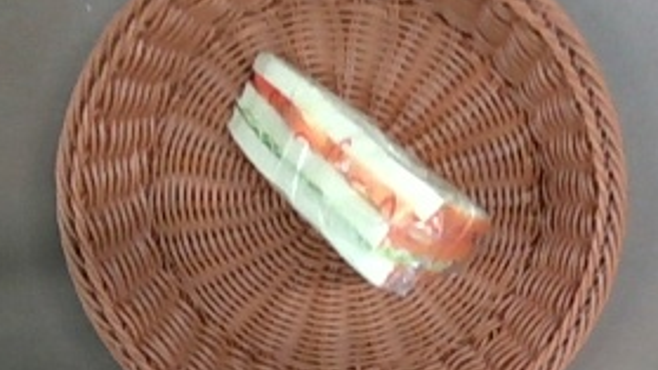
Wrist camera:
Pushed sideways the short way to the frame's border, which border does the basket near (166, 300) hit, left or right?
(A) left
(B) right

A

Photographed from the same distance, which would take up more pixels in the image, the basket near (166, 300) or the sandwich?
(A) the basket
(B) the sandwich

A

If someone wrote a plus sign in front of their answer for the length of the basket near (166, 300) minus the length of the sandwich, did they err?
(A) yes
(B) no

B

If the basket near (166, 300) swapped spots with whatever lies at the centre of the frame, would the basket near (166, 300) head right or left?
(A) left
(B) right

B

